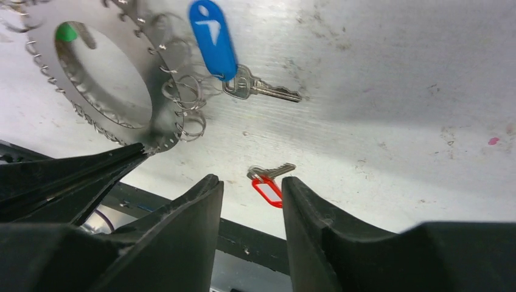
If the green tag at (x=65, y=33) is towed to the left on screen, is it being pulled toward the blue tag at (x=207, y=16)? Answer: no
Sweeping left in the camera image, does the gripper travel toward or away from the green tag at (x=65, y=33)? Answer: toward
